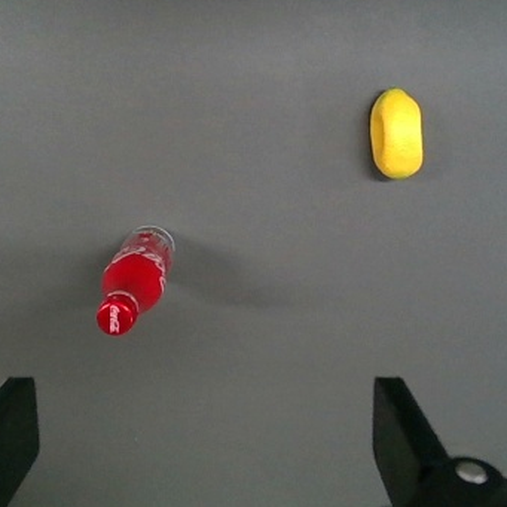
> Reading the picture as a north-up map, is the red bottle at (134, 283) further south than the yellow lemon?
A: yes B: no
A
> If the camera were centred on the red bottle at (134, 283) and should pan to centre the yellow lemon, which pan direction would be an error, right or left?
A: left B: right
A
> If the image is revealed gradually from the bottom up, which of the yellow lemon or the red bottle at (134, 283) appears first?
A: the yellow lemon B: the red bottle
B
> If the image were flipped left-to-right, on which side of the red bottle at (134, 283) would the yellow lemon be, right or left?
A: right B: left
B
